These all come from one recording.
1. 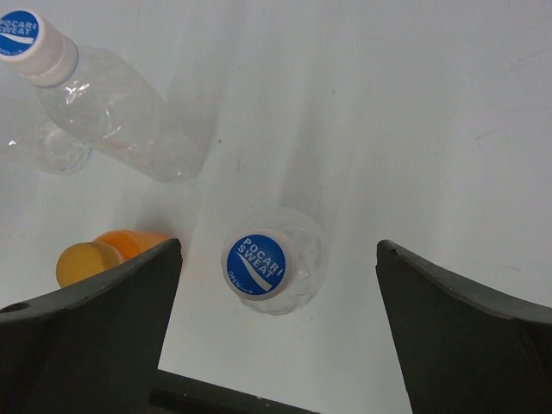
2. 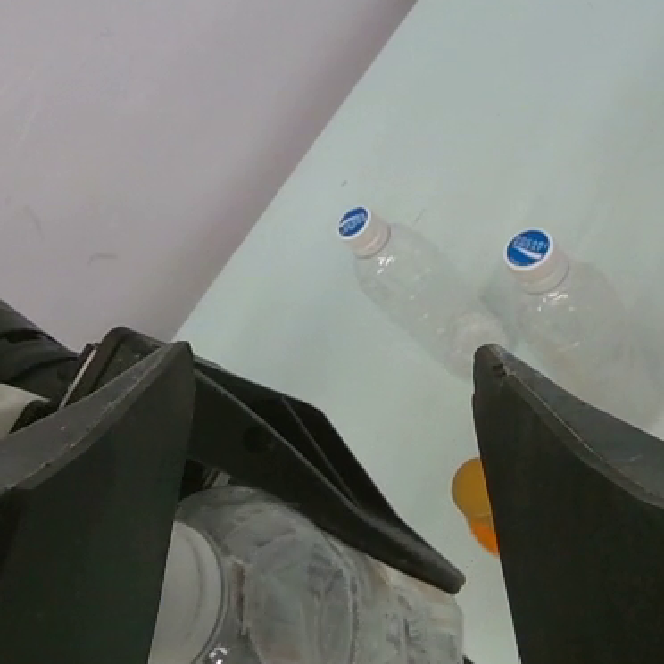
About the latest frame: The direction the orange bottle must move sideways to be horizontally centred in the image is left.
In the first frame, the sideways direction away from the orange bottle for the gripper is right.
